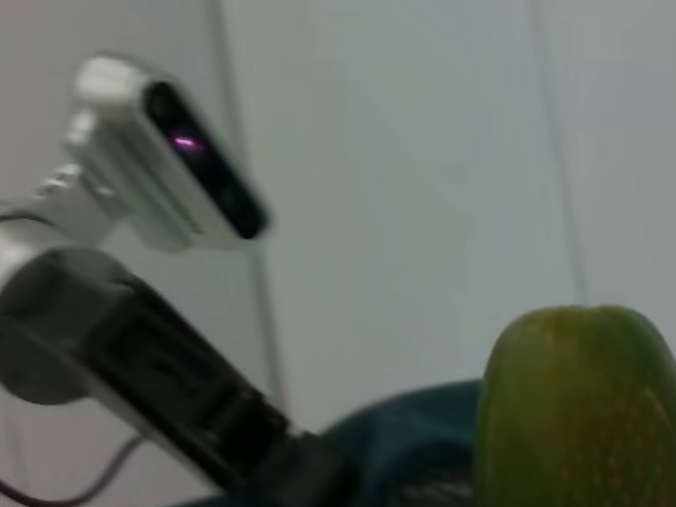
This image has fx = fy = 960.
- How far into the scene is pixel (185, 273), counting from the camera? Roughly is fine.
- Approximately 1.17 m.
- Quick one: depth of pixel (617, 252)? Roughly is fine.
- I'd say 0.50 m.
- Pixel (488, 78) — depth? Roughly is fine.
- Roughly 0.57 m.
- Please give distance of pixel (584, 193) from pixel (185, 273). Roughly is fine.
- It's about 0.73 m.
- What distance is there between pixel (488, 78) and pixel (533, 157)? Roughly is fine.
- Roughly 0.06 m.
